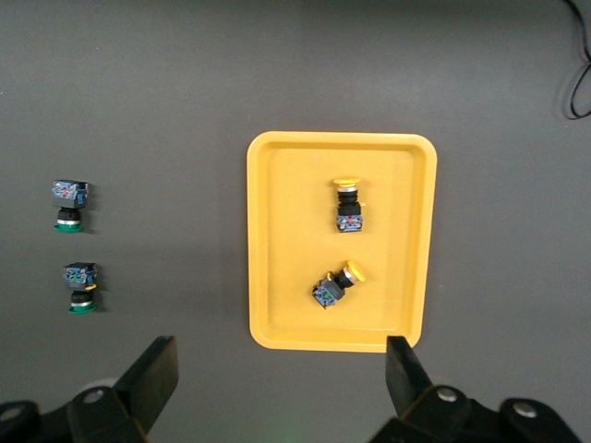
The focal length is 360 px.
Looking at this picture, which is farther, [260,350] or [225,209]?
[260,350]

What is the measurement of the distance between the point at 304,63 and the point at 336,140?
12.0 centimetres

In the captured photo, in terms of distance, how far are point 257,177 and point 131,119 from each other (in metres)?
0.21

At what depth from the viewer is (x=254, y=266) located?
534 mm

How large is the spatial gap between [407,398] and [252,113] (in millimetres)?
468

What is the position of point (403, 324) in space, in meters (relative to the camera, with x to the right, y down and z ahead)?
(0.167, 0.162, 0.567)

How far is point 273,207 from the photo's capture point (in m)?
0.54

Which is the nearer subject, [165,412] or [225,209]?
[225,209]

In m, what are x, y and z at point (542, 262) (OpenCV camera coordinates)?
(0.375, 0.061, 0.543)

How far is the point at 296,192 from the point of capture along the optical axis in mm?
536

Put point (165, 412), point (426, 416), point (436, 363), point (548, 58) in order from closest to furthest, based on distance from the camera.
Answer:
point (426, 416), point (548, 58), point (436, 363), point (165, 412)

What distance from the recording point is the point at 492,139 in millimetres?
510

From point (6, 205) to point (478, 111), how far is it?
0.74 meters

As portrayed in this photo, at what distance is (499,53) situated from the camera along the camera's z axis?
487 millimetres

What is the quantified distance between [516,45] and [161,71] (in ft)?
1.64

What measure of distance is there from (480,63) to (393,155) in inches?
6.70

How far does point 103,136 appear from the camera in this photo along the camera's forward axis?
536mm

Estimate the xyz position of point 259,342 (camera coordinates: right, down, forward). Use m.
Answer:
(-0.060, 0.188, 0.559)

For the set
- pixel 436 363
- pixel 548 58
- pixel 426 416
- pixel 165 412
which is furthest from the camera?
pixel 165 412

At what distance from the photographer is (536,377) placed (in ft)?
1.91

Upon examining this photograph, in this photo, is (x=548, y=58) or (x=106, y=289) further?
(x=106, y=289)

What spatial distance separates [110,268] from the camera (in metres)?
0.58

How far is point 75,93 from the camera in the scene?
1.724 ft
